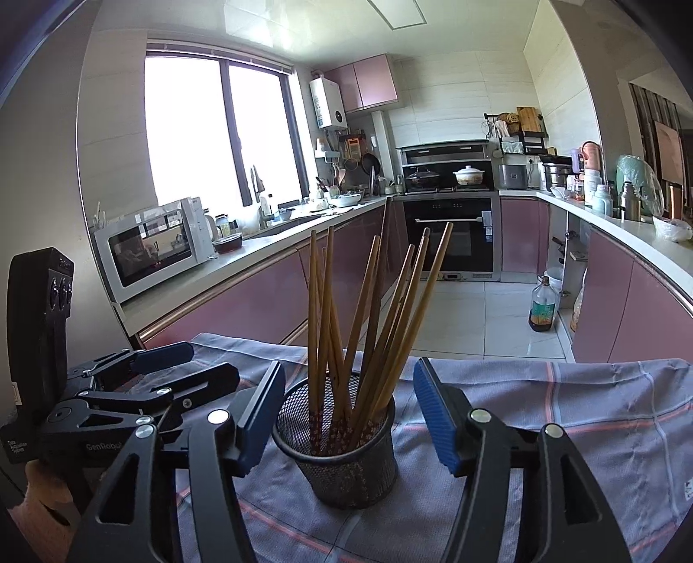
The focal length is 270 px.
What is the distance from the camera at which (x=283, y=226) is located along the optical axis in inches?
60.50

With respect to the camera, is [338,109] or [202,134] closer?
[202,134]

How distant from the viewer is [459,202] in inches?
75.42

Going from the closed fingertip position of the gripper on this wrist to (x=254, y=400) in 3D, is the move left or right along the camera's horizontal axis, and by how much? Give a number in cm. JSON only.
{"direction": "left", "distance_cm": 3.5}

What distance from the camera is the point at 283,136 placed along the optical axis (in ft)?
6.311

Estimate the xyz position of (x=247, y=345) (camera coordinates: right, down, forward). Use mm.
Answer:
(-178, 81, 441)

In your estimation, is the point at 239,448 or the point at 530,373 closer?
the point at 239,448

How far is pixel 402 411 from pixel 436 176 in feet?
7.425

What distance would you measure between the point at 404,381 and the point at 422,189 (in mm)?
2177

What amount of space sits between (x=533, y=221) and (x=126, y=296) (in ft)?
8.101

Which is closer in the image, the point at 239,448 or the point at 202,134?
the point at 239,448

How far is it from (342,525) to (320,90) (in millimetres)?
2709

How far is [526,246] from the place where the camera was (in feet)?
5.863

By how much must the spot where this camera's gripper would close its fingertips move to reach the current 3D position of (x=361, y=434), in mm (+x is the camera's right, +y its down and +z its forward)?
(8, 60, 44)

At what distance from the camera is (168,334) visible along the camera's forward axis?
1.900ft

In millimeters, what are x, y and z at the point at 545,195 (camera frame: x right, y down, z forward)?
(1329, -702, 1335)

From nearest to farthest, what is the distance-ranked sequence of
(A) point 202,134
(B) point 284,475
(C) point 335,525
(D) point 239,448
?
(D) point 239,448 < (C) point 335,525 < (B) point 284,475 < (A) point 202,134

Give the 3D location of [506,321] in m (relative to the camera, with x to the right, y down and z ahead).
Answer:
(1.049, 0.144, 1.543)

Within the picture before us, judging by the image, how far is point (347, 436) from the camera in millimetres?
183

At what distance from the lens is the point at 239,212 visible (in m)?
1.405

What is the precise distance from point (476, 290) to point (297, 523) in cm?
216.1

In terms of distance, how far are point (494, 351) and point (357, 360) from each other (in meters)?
1.274

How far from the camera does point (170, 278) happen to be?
0.785 meters

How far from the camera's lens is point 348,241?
148.1 cm

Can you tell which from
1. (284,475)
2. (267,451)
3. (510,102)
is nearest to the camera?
(284,475)

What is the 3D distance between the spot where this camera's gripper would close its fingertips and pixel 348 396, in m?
0.081

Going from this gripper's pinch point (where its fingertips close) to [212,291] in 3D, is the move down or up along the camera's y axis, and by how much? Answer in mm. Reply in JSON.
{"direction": "up", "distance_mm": 61}
